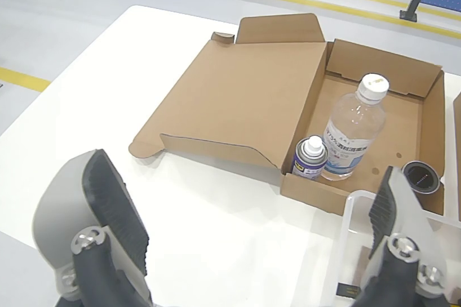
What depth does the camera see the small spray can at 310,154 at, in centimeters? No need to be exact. Depth: 34cm.
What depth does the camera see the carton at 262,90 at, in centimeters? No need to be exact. Depth: 48cm.
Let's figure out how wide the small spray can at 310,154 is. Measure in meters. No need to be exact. I'd put it at 0.04m.
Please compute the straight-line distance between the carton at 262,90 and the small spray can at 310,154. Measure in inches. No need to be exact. It's about 7in.
